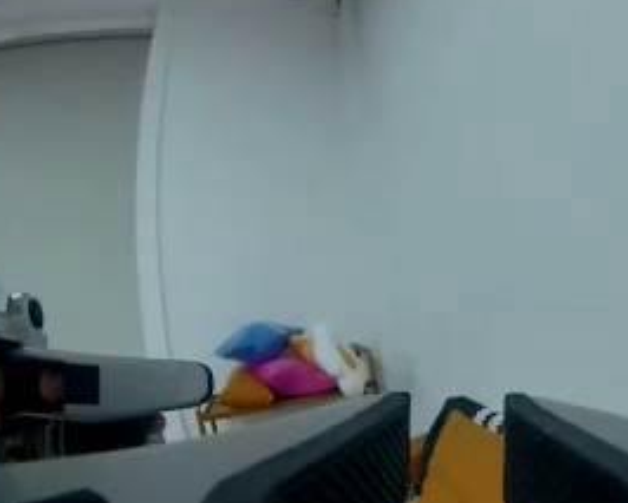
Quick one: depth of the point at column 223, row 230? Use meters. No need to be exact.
roughly 1.56 meters
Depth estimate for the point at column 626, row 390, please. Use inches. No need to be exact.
roughly 16 inches
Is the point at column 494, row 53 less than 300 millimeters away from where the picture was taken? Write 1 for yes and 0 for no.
0
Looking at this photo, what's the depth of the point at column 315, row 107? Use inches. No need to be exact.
roughly 66 inches
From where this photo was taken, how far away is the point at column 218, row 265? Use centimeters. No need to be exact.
roughly 155 centimeters
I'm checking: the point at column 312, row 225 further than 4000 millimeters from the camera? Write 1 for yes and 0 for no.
0
